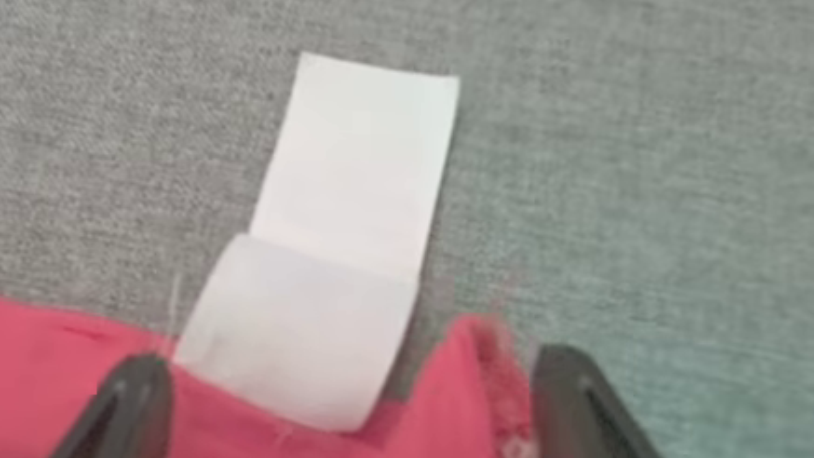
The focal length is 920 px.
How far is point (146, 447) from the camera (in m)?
0.092
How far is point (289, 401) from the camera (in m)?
0.118
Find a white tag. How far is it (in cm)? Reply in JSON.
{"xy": [298, 321], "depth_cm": 12.2}
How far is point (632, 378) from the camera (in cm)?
12.6
